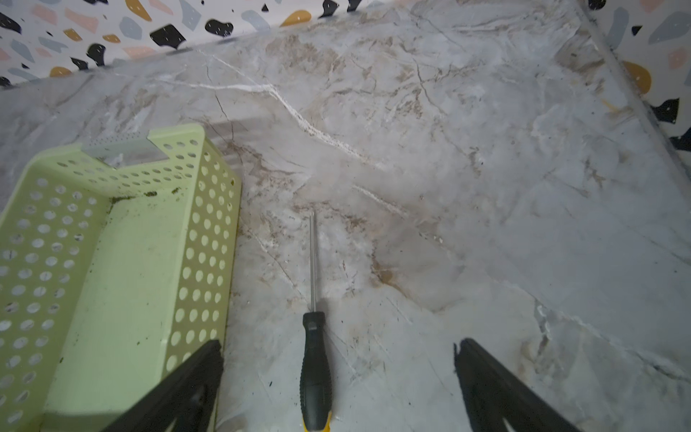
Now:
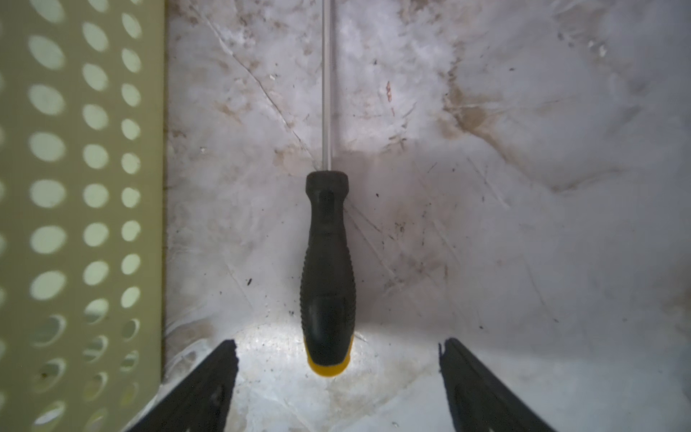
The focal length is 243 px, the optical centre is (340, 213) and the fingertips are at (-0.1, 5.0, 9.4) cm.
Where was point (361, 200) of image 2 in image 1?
[334, 325]
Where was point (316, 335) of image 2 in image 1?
[310, 414]
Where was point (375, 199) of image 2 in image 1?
[341, 324]
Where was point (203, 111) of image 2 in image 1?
[250, 281]
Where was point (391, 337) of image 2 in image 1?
[357, 416]
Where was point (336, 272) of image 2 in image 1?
[321, 370]
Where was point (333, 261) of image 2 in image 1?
[317, 363]
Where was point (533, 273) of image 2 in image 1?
[432, 363]
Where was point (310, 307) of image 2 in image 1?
[306, 393]
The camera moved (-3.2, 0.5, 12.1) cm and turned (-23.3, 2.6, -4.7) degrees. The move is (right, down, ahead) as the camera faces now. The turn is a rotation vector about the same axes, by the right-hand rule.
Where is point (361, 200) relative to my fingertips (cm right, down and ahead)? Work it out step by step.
Match in image 1: (334, 325)
Lens distortion: small
Corrected for the turn = (334, 325) rotated by (23.3, -2.6, 4.7) degrees = (319, 218)
Disparity in x = 319 - 361 = -42 px
Pixels from centre = 319 - 340 = -21 px
Depth = (focal length · move right - pixels from centre · move ahead) / disparity = (243 · (-3.2) - (-21) · 12.1) / (-42) = (-777.6 - (-254.1)) / (-42) = -523.5 / (-42) = 12.5 cm
Right of the camera = (x - centre x) · depth / focal length = (361 - 340) · 12.5 / 243 = 1.1 cm
Down from the camera = (y - centre y) · depth / focal length = (200 - 213) · 12.5 / 243 = -0.7 cm
Offset = (right, down, depth) - fingertips = (1.1, -0.7, 12.5) - (-0.1, 5.0, 9.4) = (1.2, -5.7, 3.1) cm
Is that point where the fingertips would close? no
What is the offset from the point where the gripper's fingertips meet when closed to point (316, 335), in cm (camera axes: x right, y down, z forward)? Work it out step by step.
Match in image 1: (310, 414)
Lens distortion: small, but non-square pixels can throw off triangulation
Estimated depth ≈ 10.2 cm
Right of the camera ≈ -1.0 cm
Down from the camera ≈ 4.8 cm
Offset = (right, down, depth) - fingertips = (-1.0, 4.8, 10.2) - (-0.1, 5.0, 9.4) = (-0.9, -0.2, 0.8) cm
Is that point where the fingertips would close? maybe
